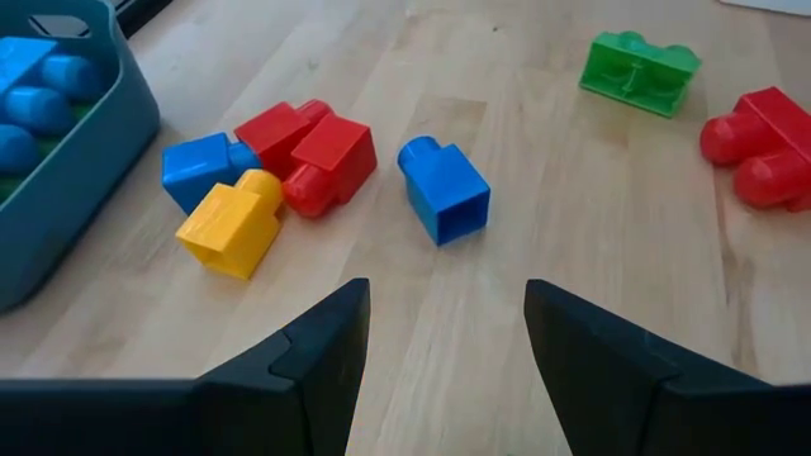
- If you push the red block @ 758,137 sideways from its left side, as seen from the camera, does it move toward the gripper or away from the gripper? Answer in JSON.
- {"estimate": "away from the gripper"}
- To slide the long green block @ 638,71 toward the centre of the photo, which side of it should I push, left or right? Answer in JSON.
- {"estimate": "right"}
